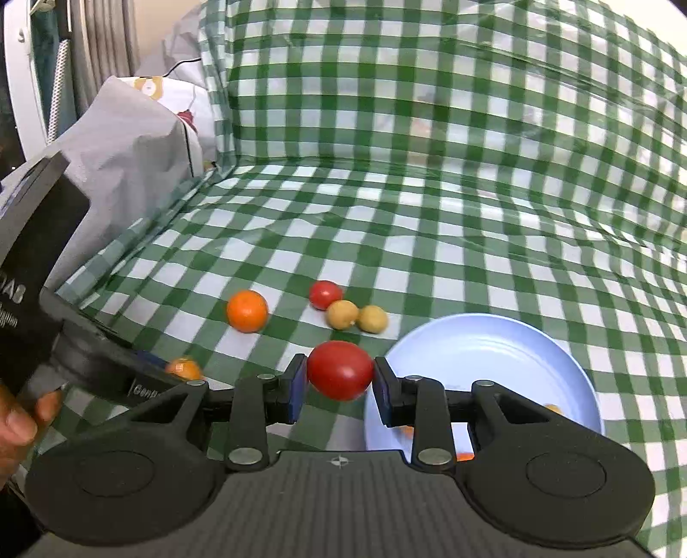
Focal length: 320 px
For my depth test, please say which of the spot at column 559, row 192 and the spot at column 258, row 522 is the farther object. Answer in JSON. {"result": "spot at column 559, row 192"}
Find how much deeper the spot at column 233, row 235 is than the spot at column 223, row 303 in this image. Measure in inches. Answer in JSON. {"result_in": 2.9}
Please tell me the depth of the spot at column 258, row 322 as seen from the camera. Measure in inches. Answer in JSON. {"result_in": 11.2}
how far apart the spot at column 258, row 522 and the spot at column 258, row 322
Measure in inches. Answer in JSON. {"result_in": 9.9}
